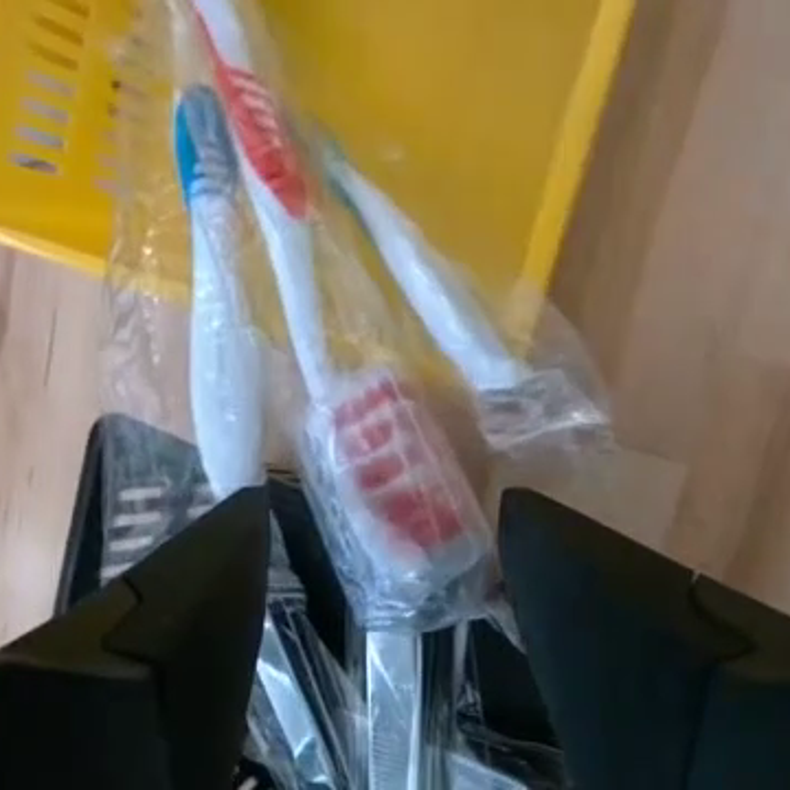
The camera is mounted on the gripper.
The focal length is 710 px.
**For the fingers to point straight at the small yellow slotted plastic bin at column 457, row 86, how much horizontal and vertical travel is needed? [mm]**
22 millimeters to the right and 69 millimeters up.

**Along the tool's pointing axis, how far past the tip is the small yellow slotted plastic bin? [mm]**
Approximately 93 millimeters.

